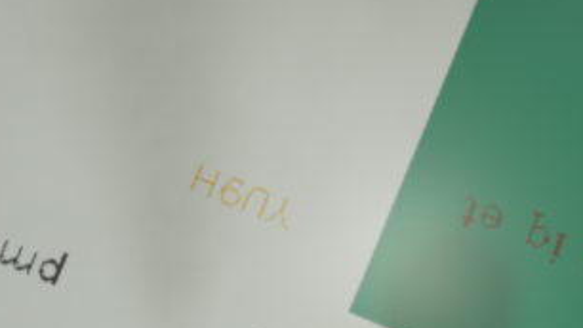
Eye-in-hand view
Input: What distance is point <313, 285> from the camera at? Tell me briefly.
Output: Looks like 0.189 m.
Input: How far away from the viewer does point <242, 100> sit? Tell me briefly.
Output: About 0.195 m from the camera.
Input: Let me know the depth of point <401, 46>. Tell me briefly.
Output: 0.190 m.
Input: Based on this photo, what's the distance between point <313, 285> and point <326, 27>? Tell me briefly.
Output: They're about 0.065 m apart.
